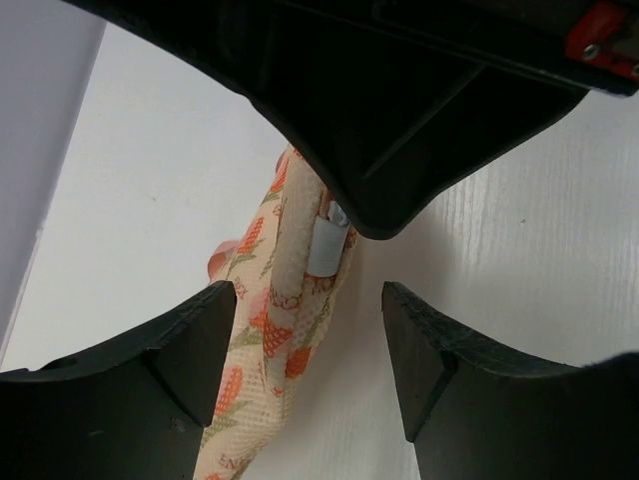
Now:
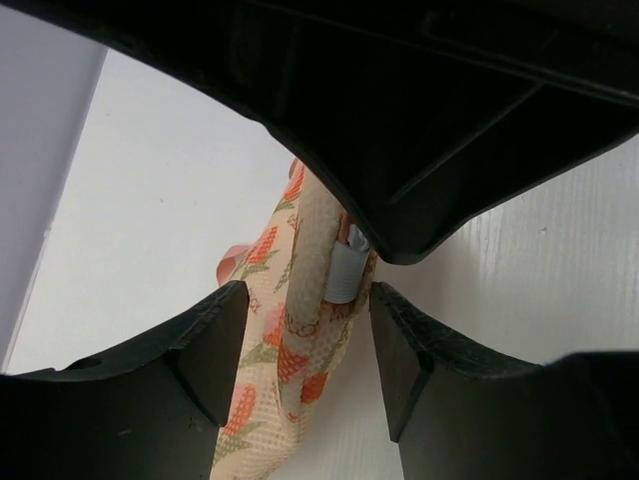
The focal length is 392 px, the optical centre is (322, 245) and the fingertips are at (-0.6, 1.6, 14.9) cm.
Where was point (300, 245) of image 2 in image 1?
[283, 222]
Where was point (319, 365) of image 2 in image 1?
[303, 338]
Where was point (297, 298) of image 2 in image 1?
[281, 272]
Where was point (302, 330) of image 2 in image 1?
[285, 303]
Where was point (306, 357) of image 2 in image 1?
[289, 330]
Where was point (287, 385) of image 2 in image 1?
[272, 359]
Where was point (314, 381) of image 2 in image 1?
[297, 355]
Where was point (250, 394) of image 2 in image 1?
[237, 375]
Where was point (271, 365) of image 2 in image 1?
[257, 347]
